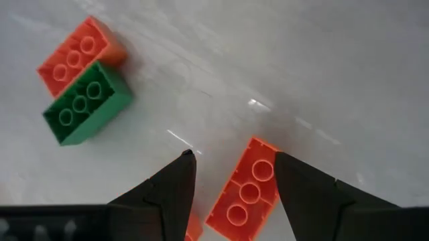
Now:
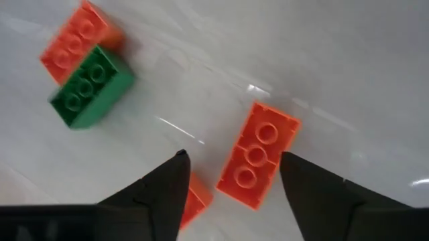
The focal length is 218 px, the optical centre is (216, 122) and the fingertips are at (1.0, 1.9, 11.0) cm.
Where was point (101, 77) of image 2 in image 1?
[97, 94]
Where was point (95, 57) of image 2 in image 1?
[93, 74]
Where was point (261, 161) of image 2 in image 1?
[254, 198]
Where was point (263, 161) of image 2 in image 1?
[256, 199]
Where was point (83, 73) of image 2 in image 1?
[79, 88]
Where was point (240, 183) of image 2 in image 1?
[230, 220]
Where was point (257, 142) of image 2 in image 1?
[251, 179]
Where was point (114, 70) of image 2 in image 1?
[112, 89]
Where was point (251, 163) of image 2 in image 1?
[243, 200]
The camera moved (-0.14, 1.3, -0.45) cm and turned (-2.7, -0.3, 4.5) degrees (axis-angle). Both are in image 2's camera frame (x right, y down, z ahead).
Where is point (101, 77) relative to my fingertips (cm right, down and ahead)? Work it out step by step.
In image 1: (97, 94)
Lens distortion: small
Corrected for the turn = (97, 94) rotated by (2.7, 0.3, -4.5) degrees = (96, 93)
Disparity in y = 93 − 77 = 16 px
Pixels from centre = 93 − 122 = -29 px
Depth = (focal length × move down − pixels from centre × move ahead) ÷ disparity = (218 × 1.3 − (-29) × (-0.45)) ÷ 16 = (283.4 − 13.05) ÷ 16 = 270.35 ÷ 16 = 16.9 cm
Right of the camera = (x − centre x) × depth ÷ focal length = (101 − 216) × 16.9 ÷ 218 = -8.9 cm
Down from the camera = (y − centre y) × depth ÷ focal length = (77 − 122) × 16.9 ÷ 218 = -3.5 cm
Offset = (right, down, depth) − fingertips = (-8.9, -3.5, 16.9) − (1.0, 1.9, 11.0) = (-9.9, -5.4, 5.9) cm
Between the fingers? no
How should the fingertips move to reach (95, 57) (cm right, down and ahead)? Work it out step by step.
In image 1: (93, 74)
Lens distortion: small
Corrected for the turn = (93, 74) rotated by (2.7, 0.3, -4.5) degrees = (89, 73)
Disparity in y = 73 − 57 = 16 px
Pixels from centre = 73 − 122 = -49 px
Depth = (focal length × move down − pixels from centre × move ahead) ÷ disparity = (218 × 1.3 − (-49) × (-0.45)) ÷ 16 = (283.4 − 22.05) ÷ 16 = 261.35 ÷ 16 = 16.3 cm
Right of the camera ≈ -9.2 cm
Down from the camera ≈ -4.9 cm
Offset = (right, down, depth) − fingertips = (-9.2, -4.9, 16.3) − (1.0, 1.9, 11.0) = (-10.2, -6.8, 5.3) cm
Between the fingers? no
